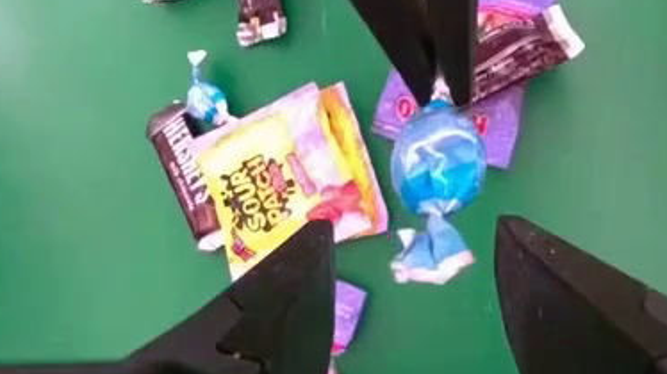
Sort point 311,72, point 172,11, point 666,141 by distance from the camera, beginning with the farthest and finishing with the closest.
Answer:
point 172,11, point 311,72, point 666,141

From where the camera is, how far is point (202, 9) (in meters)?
0.346

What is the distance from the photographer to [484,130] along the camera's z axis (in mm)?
281

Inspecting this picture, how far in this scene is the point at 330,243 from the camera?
9.6 cm

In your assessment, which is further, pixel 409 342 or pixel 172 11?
pixel 172 11

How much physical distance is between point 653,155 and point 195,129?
23.8cm

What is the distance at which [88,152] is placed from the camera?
35.7 cm

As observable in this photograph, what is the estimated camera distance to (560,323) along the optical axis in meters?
0.079

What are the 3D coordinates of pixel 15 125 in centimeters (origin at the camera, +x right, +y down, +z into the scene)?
(-20.3, -4.0, 37.6)

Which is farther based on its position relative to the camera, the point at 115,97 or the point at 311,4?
the point at 115,97

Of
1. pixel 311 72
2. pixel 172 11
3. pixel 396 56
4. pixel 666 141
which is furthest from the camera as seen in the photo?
pixel 172 11

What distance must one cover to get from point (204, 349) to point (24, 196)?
1.159 feet

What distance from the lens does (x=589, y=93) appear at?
276mm

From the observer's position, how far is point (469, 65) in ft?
0.435

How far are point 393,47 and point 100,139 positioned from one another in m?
0.270

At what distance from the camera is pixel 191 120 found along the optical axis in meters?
0.332

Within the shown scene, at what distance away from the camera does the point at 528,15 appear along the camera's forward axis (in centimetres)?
27.7

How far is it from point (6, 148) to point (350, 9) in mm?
237

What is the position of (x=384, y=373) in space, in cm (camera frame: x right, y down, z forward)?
(2.5, 9.1, 29.0)

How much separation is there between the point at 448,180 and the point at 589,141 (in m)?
0.191

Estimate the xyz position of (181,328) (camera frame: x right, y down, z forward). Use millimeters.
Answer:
(-17, 16, 67)

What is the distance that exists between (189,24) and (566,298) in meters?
0.315
